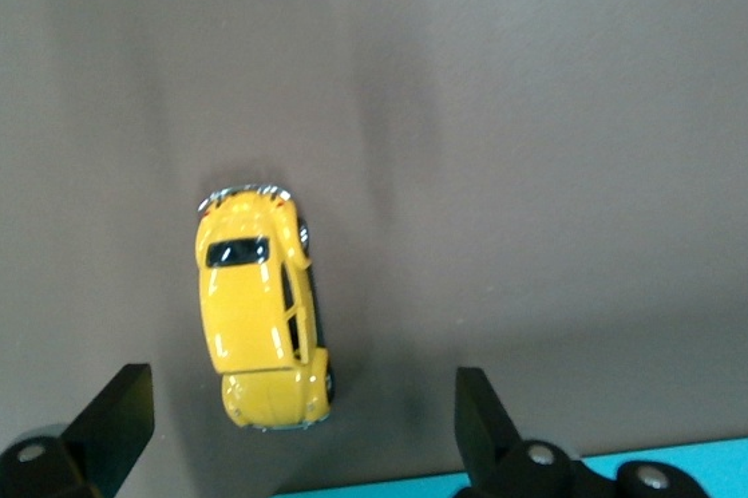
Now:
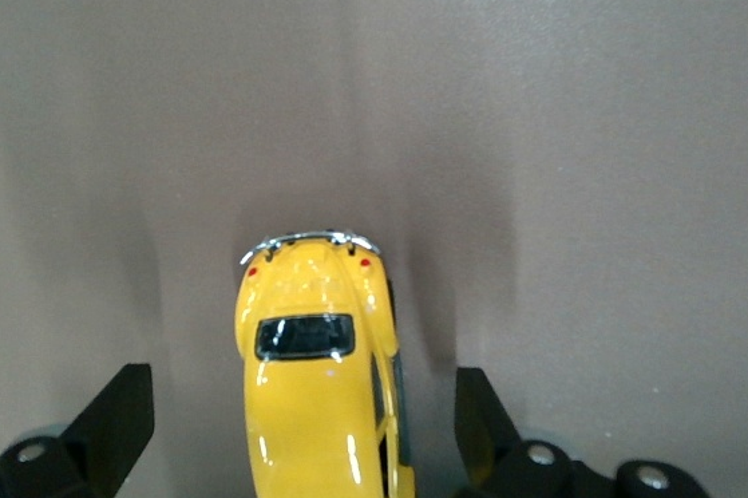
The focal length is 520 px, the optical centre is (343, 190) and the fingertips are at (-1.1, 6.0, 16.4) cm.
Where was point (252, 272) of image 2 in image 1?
[206, 214]
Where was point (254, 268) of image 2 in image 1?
[208, 212]
